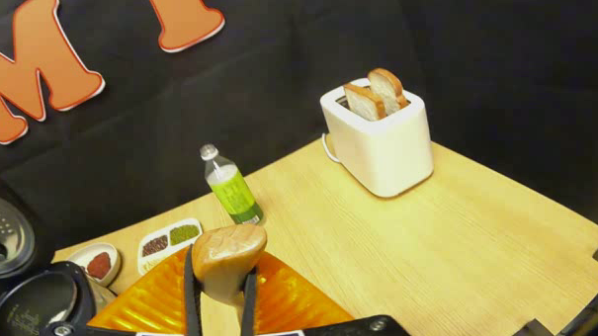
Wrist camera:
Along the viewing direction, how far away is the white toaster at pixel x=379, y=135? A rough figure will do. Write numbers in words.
forty-six centimetres

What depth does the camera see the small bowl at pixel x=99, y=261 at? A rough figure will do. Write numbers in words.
sixty-two centimetres

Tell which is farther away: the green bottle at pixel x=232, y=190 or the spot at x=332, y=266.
the green bottle at pixel x=232, y=190

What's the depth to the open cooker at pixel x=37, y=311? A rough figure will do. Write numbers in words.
thirty-six centimetres

